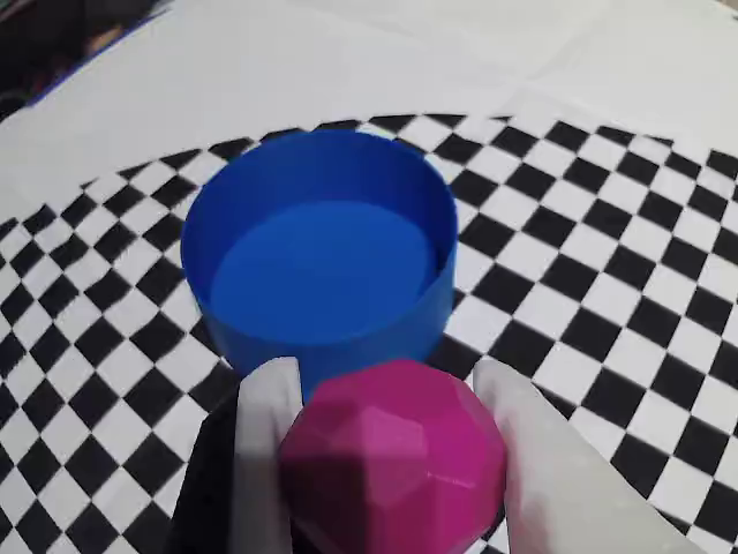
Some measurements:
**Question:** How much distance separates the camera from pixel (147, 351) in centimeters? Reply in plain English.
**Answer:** The depth is 23.6 centimetres.

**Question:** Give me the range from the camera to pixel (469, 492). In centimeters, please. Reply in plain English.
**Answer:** Close to 8.1 centimetres.

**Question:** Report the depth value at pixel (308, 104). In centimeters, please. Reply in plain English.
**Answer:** Roughly 33.3 centimetres.

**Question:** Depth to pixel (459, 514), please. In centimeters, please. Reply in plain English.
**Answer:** Close to 8.0 centimetres.

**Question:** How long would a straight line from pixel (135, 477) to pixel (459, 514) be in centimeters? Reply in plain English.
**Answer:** Somewhere around 16.9 centimetres.

